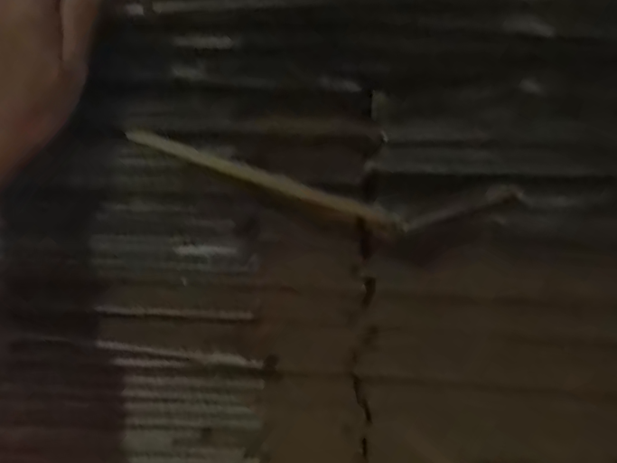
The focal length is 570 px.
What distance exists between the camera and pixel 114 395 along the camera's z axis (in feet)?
1.338

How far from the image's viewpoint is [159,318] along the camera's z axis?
39.3cm

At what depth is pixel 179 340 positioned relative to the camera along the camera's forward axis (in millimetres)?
400

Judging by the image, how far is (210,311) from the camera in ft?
1.292

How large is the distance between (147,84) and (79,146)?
6.1 cm

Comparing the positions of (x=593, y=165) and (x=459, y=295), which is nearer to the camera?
(x=593, y=165)

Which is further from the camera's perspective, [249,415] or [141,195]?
[249,415]

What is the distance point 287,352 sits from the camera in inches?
16.21

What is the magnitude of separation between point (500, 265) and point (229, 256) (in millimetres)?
180

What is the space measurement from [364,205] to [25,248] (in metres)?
0.226

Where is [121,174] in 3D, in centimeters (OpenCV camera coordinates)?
(-12.0, -3.7, 35.6)

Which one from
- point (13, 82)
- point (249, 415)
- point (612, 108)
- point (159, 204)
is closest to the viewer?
point (13, 82)

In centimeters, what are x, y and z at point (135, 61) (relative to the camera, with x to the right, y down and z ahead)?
(-9.7, -9.6, 31.3)

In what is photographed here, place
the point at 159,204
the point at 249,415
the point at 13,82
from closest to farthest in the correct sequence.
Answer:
the point at 13,82 < the point at 159,204 < the point at 249,415

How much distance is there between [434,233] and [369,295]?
6.1cm

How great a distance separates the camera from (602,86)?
32.6 cm

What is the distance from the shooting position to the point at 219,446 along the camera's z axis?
424 millimetres

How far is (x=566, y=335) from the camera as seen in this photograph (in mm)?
403

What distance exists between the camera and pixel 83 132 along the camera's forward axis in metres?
0.335

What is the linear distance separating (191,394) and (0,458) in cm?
15.7

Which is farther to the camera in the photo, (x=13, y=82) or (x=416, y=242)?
(x=416, y=242)

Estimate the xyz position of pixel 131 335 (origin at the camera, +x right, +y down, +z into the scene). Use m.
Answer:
(-0.126, 0.074, 0.395)

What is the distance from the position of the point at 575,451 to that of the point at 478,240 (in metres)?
0.190
